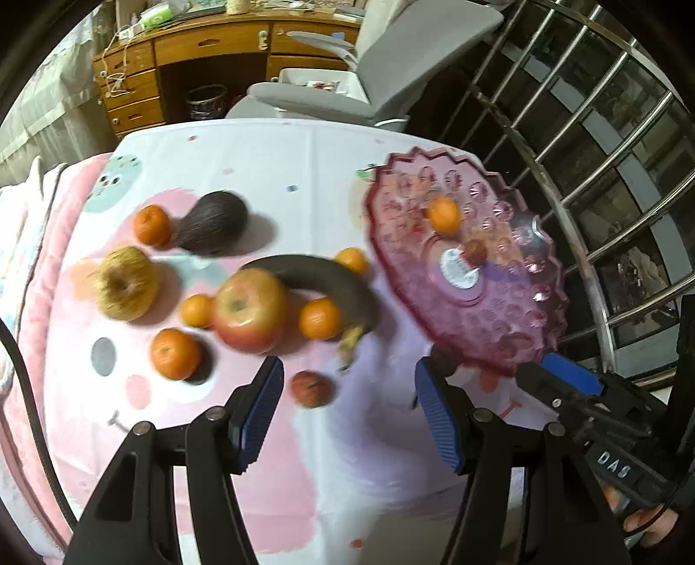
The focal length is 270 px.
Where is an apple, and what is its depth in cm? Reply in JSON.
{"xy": [249, 312], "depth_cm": 18.3}
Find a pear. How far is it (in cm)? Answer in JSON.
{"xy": [126, 281], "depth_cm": 17.1}
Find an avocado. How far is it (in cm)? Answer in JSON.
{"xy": [218, 218], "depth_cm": 21.1}
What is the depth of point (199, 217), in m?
0.207
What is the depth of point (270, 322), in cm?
18.6
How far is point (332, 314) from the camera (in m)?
0.215
